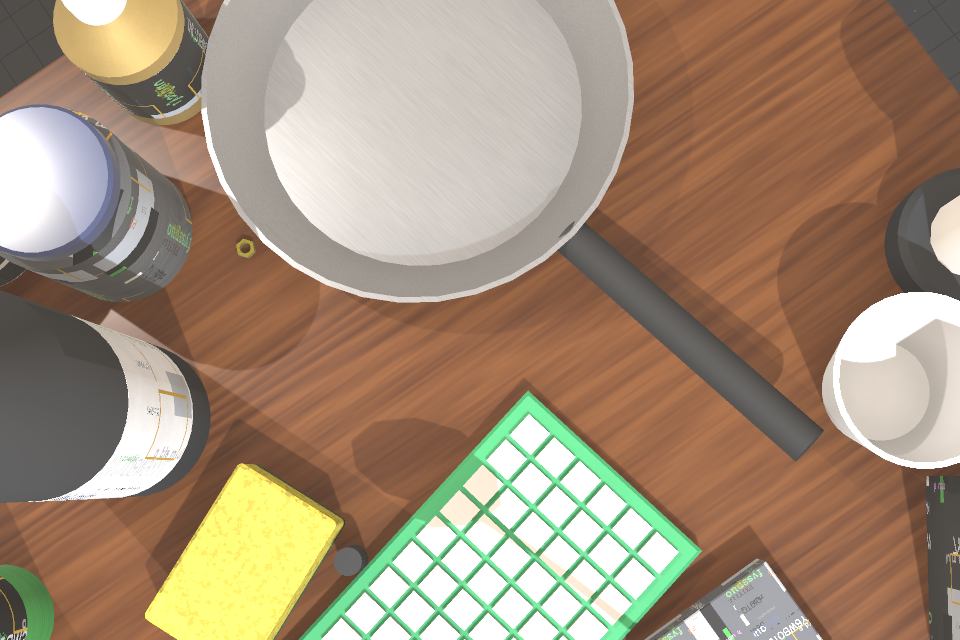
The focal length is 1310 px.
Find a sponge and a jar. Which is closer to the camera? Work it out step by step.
Sponge: pixel (246, 561), depth ~ 70.1 cm
Jar: pixel (87, 206), depth ~ 62.2 cm
Comparison: 62.2 < 70.1
Answer: jar
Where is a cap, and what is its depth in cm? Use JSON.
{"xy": [350, 560], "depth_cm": 71.1}
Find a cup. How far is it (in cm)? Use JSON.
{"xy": [900, 380], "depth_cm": 73.5}
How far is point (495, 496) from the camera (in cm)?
72.6
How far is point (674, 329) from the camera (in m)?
0.688
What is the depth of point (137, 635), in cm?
73.8
